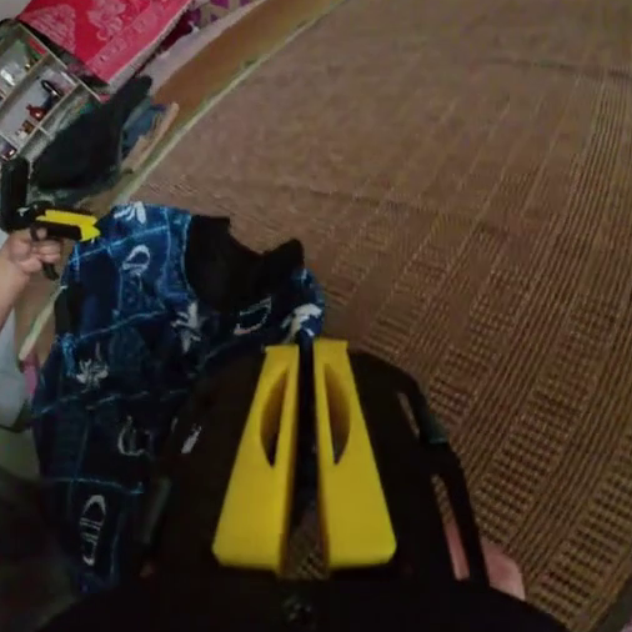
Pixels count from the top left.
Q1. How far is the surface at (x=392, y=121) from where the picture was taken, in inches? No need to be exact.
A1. 16

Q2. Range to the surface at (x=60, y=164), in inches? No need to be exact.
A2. 30

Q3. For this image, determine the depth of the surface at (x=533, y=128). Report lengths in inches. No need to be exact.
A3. 12

